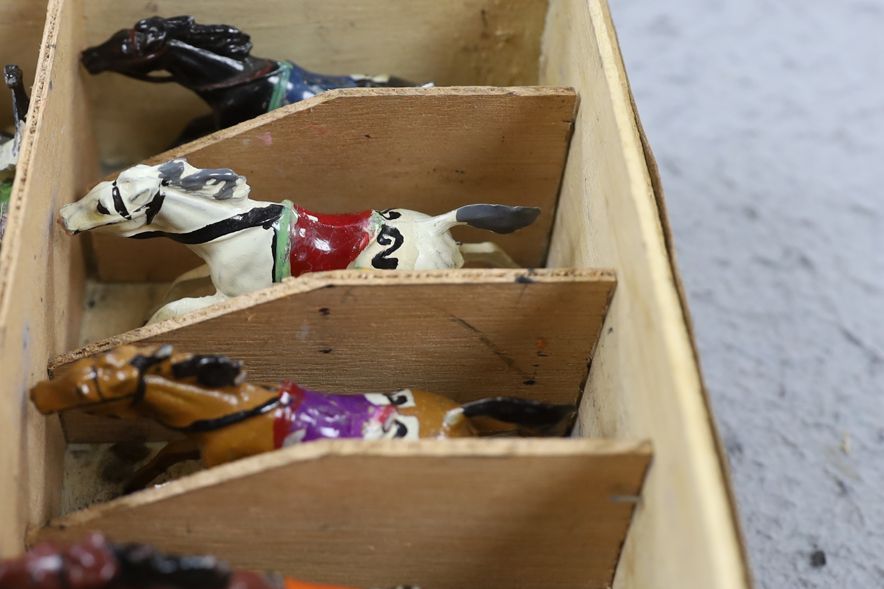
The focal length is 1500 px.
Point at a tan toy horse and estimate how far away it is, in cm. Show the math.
Pixel: (262, 406)
Opposite edges: (29, 392), (571, 425)
Apparent span = √((571 − 29)² + (425 − 392)²) = 543 px
Physical span ≈ 8.3 cm
Depth = focal length × physical span / apparent span = 1500 × 8.3 / 543 = 22.9 cm
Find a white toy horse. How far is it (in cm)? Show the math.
Pixel: (272, 230)
Opposite edges: (57, 216), (534, 220)
Apparent span = √((534 − 57)² + (220 − 216)²) = 477 px
Physical span ≈ 8.1 cm
Depth = focal length × physical span / apparent span = 1500 × 8.1 / 477 = 25.5 cm
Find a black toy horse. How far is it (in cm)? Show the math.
Pixel: (214, 68)
Opposite edges: (87, 49), (418, 84)
Apparent span = √((418 − 87)² + (84 − 49)²) = 333 px
Physical span ≈ 6.1 cm
Depth = focal length × physical span / apparent span = 1500 × 6.1 / 333 = 27.5 cm
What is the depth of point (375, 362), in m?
0.250
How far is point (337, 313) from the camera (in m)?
0.241
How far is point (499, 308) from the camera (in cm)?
24.0
